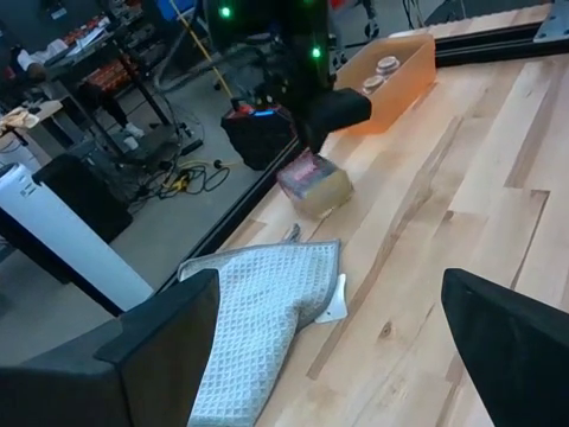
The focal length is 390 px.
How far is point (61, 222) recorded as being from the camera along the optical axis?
4.126ft

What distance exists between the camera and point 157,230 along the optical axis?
2634mm

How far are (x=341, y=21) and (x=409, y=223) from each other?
3741mm

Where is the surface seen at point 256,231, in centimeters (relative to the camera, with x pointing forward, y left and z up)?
(53.5, 3.8, -2.6)

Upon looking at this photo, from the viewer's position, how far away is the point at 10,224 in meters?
1.165

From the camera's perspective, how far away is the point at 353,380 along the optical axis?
1.052 feet

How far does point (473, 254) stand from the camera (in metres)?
0.358

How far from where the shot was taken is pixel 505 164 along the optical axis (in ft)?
1.390

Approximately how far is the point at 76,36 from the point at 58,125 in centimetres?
81.0

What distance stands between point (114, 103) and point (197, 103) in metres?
0.976

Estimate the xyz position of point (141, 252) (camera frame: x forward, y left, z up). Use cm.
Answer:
(250.2, 91.9, -24.9)

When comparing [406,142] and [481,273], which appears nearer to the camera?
[481,273]

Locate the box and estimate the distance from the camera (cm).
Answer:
(315, 182), 48.8 cm

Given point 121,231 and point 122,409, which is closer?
point 122,409

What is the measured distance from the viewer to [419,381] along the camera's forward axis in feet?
0.973

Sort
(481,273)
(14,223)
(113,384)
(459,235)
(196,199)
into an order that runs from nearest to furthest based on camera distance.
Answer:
(113,384)
(481,273)
(459,235)
(14,223)
(196,199)

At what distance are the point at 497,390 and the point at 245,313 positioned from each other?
0.332m

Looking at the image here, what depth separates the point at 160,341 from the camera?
71mm
